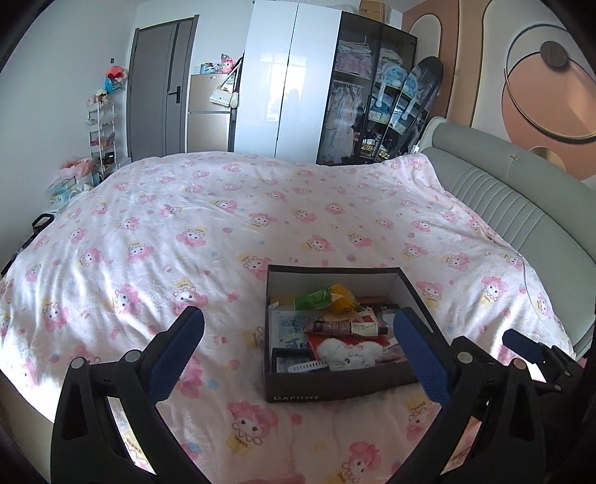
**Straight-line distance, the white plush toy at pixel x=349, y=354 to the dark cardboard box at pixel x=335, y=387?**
Best guess: 5.5 cm.

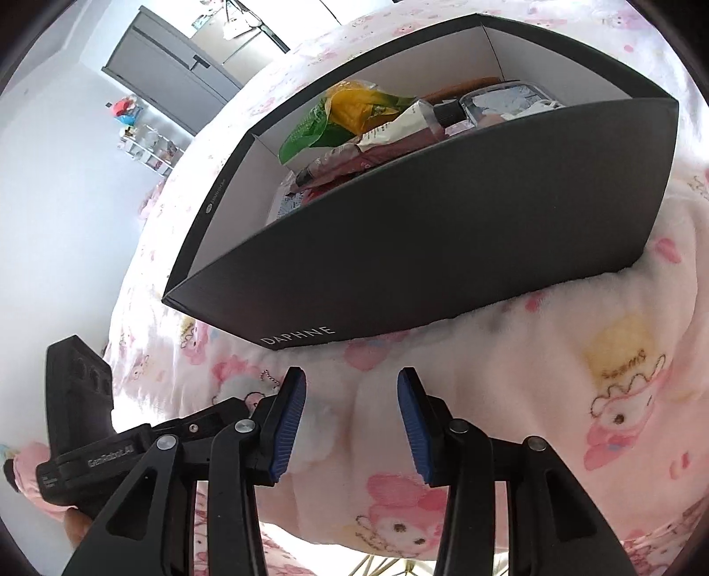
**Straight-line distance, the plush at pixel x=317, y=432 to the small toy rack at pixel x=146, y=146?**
Best guess: 283.2 cm.

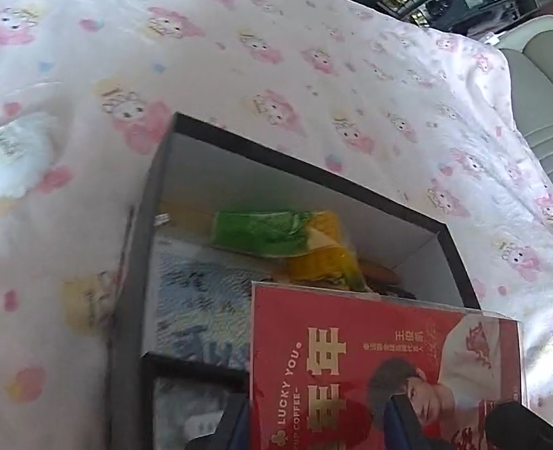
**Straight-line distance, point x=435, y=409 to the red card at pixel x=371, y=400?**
Best guess: 3.2 cm.

